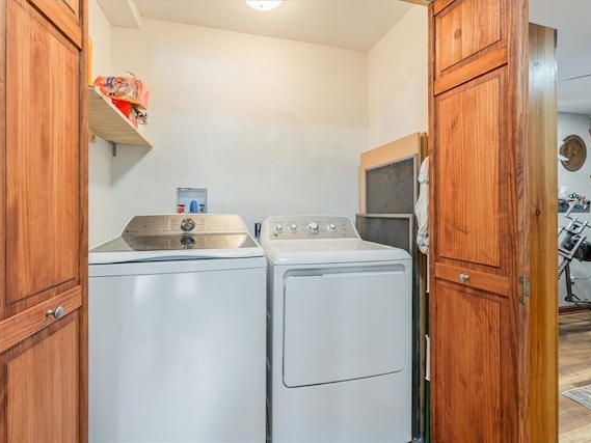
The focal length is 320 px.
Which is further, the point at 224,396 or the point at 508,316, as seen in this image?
the point at 224,396

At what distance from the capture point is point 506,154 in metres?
1.01

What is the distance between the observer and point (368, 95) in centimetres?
259

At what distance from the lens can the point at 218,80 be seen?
2304 millimetres

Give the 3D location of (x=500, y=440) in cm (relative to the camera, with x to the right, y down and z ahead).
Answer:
(68, 73, 105)

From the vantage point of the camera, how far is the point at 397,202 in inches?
77.1

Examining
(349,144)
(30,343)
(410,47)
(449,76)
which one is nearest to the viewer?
(30,343)

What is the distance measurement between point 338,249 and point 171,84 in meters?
1.62

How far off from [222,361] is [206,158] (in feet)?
4.71

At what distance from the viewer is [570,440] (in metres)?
1.68

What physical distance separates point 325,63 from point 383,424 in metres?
2.45

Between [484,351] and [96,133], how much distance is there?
2160 mm

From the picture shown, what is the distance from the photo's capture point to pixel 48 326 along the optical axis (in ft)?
2.81

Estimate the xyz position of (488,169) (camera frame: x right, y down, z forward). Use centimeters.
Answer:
(66, -18, 108)

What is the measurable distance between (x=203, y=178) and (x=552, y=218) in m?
1.99

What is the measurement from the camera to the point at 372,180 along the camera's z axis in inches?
91.7

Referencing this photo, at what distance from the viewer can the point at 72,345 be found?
98 centimetres

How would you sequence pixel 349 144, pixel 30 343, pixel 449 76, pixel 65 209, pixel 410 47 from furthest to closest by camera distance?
1. pixel 349 144
2. pixel 410 47
3. pixel 449 76
4. pixel 65 209
5. pixel 30 343

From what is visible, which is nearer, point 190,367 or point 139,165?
point 190,367

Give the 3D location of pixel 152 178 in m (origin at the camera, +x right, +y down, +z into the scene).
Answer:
(-0.98, -0.29, 2.21)

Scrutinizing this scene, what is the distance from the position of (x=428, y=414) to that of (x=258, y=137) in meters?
2.03

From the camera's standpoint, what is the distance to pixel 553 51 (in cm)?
122

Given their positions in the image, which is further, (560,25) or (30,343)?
(560,25)
